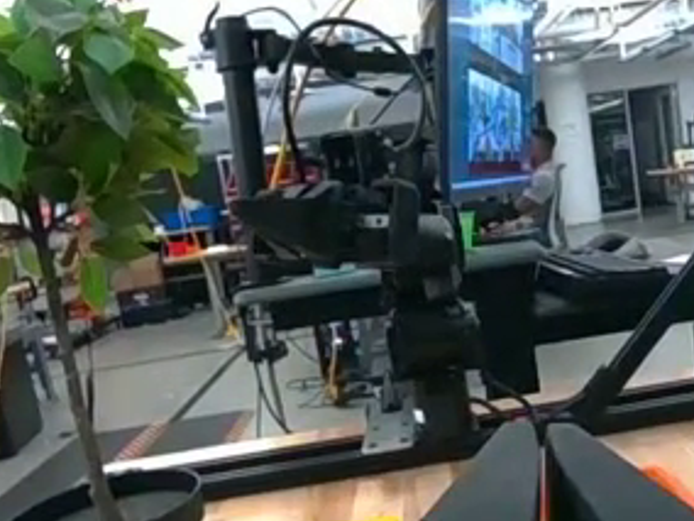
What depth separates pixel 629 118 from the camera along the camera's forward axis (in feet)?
13.194

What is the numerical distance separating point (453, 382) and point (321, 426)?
0.501 ft

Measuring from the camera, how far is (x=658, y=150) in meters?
4.003

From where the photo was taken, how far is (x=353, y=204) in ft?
1.820

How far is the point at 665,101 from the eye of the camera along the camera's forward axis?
395.1 centimetres

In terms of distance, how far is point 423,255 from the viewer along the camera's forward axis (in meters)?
0.563

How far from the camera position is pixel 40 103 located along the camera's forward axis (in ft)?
1.558

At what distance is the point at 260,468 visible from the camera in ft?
2.101

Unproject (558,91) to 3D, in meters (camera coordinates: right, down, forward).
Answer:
(1.119, -0.887, 4.115)

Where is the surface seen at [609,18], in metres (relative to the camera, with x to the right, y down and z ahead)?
(1.351, -1.241, 3.987)

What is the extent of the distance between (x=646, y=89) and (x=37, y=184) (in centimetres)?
398.0

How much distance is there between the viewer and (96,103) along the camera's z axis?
0.479m

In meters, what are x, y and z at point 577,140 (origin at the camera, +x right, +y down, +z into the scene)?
(1.233, -0.637, 4.129)

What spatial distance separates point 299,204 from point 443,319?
131mm

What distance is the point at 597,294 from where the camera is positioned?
0.704m

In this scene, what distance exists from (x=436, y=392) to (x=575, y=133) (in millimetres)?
3792
